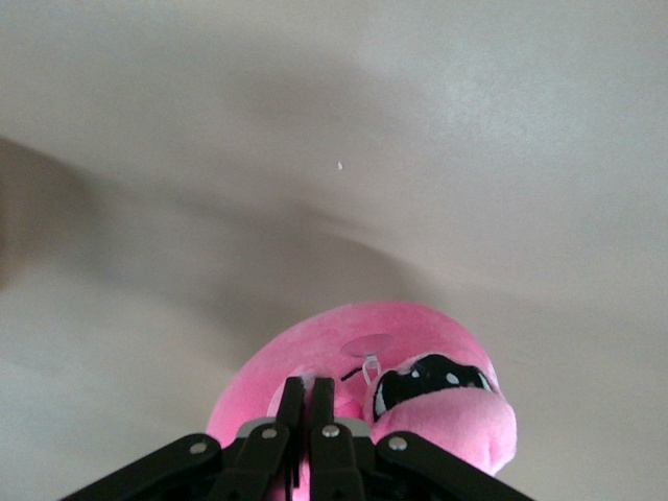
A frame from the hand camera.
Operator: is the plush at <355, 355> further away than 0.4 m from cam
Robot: no
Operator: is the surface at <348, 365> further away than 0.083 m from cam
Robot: yes
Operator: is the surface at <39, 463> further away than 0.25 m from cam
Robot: yes
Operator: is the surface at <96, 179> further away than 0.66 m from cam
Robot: no
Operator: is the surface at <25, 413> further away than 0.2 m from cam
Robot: yes
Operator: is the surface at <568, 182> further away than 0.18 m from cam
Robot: yes
